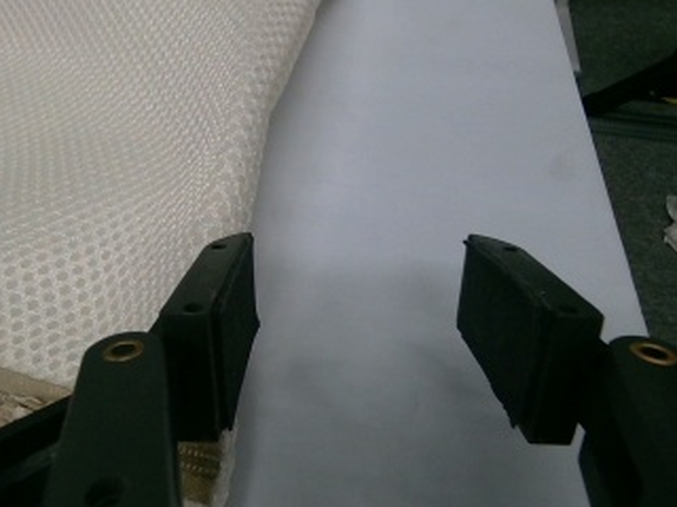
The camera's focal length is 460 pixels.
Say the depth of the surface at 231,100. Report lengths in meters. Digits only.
0.169
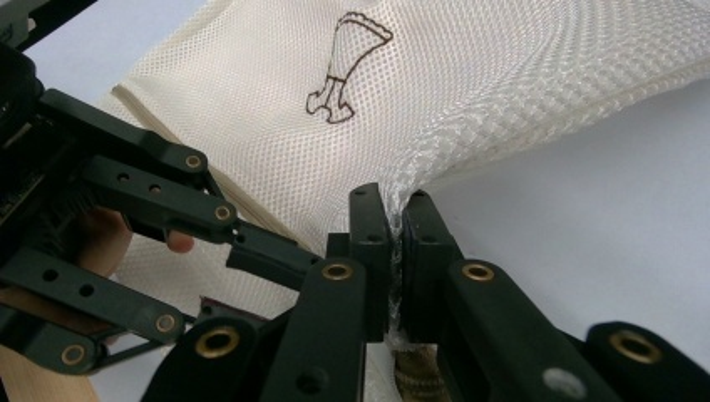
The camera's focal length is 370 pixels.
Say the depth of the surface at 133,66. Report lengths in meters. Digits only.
0.327
